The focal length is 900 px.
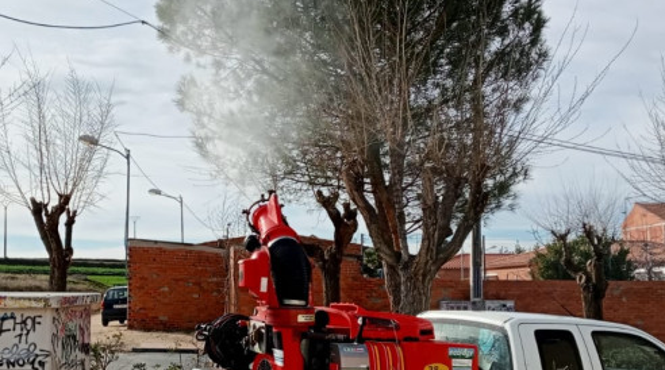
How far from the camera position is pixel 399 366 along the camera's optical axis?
5337 millimetres

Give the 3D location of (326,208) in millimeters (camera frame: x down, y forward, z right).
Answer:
(358, 13664, -97)

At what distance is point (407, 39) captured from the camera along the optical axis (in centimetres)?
1144

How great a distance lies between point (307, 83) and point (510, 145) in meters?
2.66

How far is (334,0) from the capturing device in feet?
38.0

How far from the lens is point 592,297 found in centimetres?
1626

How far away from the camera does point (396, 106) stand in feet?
34.8

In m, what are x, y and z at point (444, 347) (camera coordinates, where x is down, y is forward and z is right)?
(0.99, 5.50, 0.67)

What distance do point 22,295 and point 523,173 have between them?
698 centimetres

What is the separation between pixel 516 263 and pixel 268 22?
3683 cm

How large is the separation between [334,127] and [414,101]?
1.10 meters

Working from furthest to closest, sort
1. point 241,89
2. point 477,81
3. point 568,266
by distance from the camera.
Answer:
1. point 568,266
2. point 241,89
3. point 477,81

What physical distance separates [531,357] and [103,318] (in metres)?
25.3

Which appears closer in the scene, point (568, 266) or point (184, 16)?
point (184, 16)

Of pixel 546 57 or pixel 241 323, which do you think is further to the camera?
pixel 546 57

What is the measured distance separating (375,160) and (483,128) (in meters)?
1.73

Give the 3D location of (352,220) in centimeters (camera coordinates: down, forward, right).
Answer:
(58, 1453, 31)

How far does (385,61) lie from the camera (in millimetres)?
11080

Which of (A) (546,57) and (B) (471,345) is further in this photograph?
(A) (546,57)

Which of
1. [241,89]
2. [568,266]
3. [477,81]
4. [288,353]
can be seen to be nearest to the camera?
[288,353]

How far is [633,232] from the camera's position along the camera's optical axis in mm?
62743

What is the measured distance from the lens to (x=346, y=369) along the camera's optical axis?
5.19 m

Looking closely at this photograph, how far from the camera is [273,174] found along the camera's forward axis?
13345 millimetres
